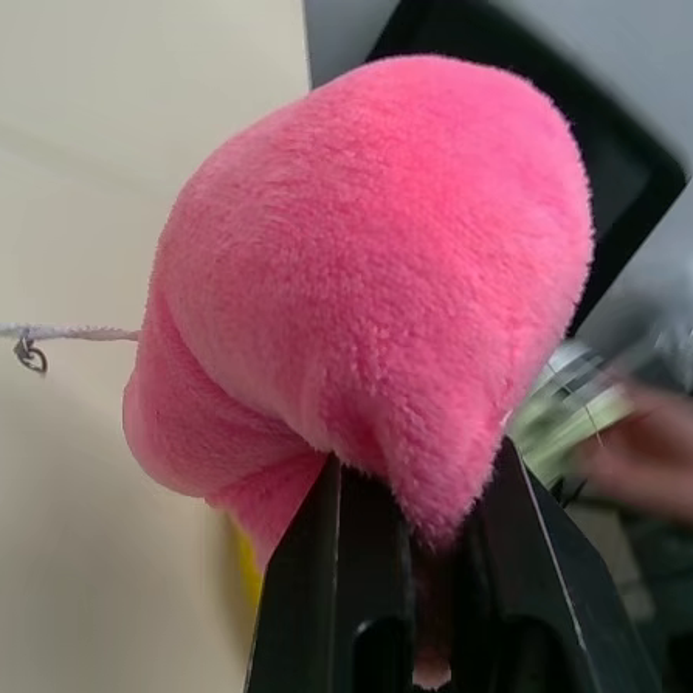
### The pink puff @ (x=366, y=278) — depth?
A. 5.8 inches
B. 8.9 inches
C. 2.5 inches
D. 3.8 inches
C

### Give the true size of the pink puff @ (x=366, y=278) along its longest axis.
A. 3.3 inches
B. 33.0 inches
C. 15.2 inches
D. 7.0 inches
A

